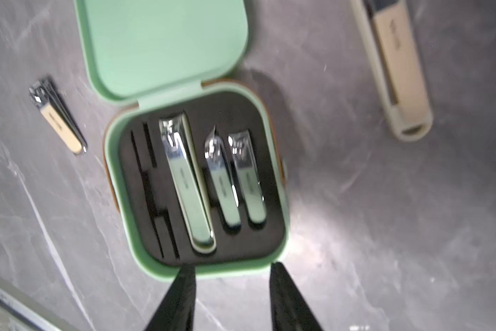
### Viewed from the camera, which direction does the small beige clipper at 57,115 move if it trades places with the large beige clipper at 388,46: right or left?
Right

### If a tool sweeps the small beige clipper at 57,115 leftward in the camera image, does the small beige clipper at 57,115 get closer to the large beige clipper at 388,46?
No

